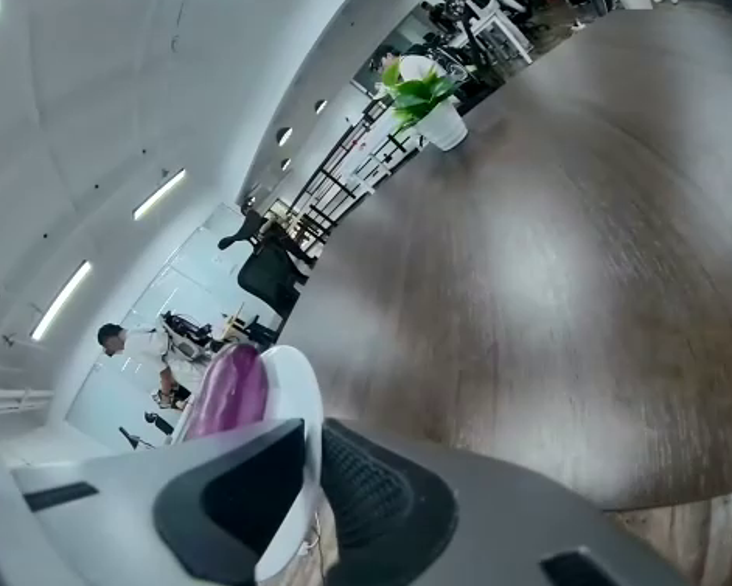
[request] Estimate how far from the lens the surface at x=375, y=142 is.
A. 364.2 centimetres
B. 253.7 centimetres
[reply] B.
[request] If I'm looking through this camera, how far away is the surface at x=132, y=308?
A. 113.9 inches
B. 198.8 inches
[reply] A.
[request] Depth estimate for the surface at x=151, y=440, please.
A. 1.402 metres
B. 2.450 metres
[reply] B.
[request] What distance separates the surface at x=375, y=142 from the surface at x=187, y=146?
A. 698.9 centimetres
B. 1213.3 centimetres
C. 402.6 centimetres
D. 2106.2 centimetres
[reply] C.
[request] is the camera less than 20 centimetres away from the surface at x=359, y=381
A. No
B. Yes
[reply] A.
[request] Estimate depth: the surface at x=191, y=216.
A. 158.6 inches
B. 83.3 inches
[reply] A.
